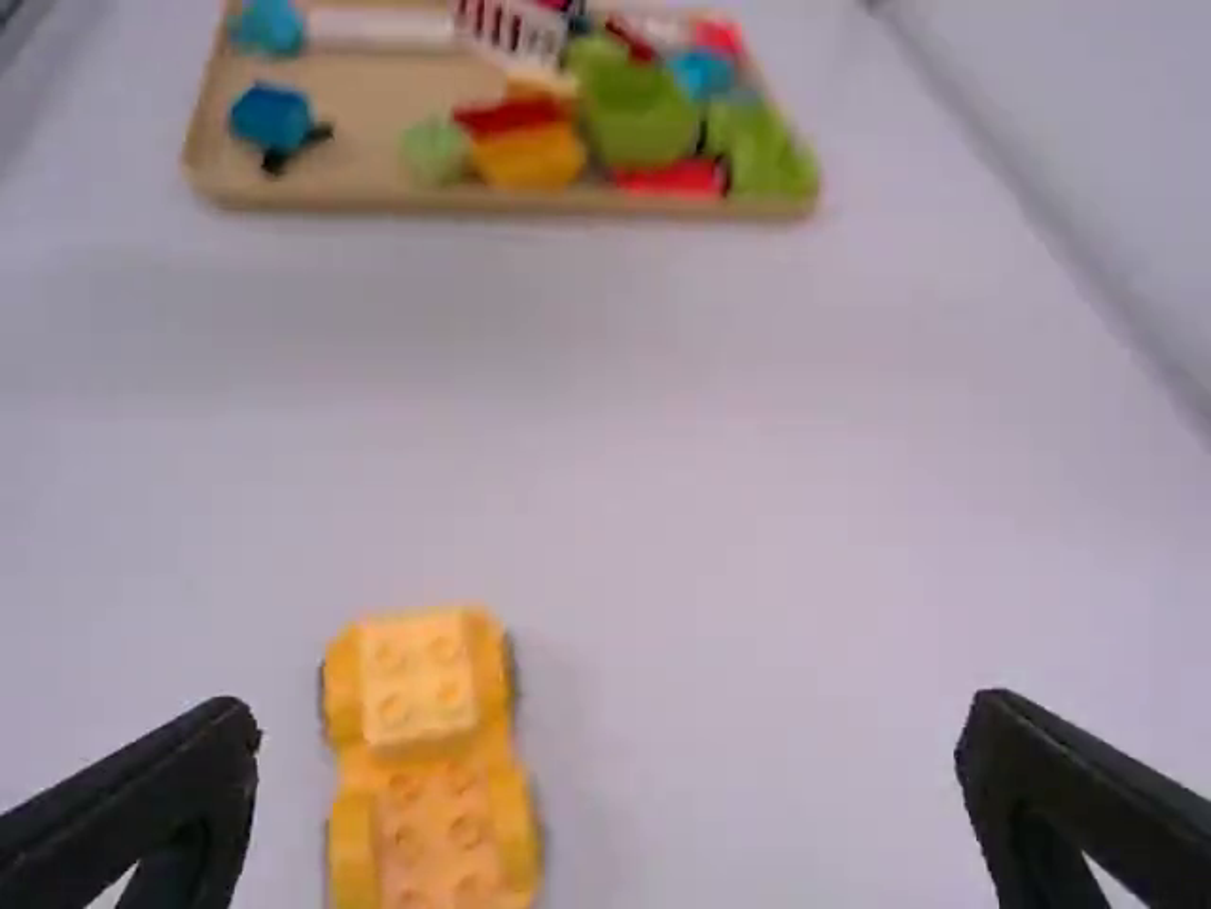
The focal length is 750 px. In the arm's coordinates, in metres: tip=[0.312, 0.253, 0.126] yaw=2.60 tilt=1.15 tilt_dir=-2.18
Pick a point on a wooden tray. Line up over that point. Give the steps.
Wooden tray: at (354, 171)
Where the gripper would land: below the image
Error right in the image ≈ -0.127 m
Error up in the image ≈ 0.368 m
Image right, in the arm's axes = (cos(yaw), sin(yaw)) = (cos(2.60), sin(2.60)) = (-0.857, 0.516)
Image up, in the arm's axes = (-sin(yaw), cos(yaw)) = (-0.516, -0.857)
Move = error right × image right + error up × image up = -0.127 × (-0.857, 0.516) + 0.368 × (-0.516, -0.857) = (-0.081, -0.381) m
New position = tip + move = (0.312, 0.253) + (-0.081, -0.381) = (0.231, -0.128) m
Length of the move = √((-0.081)² + (-0.381)²) = 0.390 m
Lined up before moving (within 0.02 m)? 0.390 ≥ 0.02, so no
